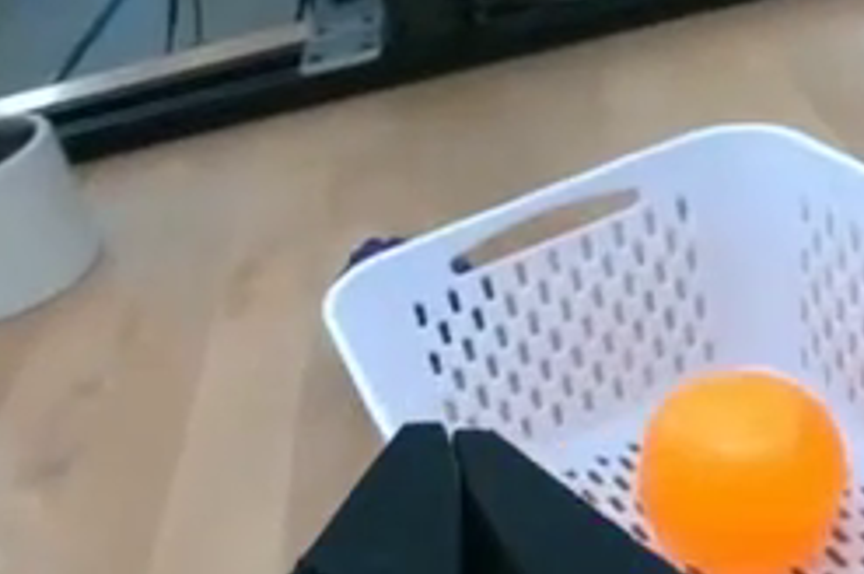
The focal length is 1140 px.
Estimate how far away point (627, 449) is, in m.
0.345
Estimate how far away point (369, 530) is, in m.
0.082
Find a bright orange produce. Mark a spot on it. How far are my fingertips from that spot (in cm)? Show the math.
Where the fingertips would meet: at (463, 489), depth: about 11.0 cm
Bright orange produce: at (743, 470), depth: about 27.9 cm
Forward = object depth - fingertip depth = 27.9 - 11.0 = 16.9 cm
Right of the fingertips: about 8.5 cm
Down from the fingertips: about 2.5 cm
Total distance = sqrt(forward^2 + right^2 + down^2) = sqrt(16.9^2 + 8.5^2 + 2.5^2) = 19.1 cm
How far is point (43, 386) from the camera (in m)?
0.495
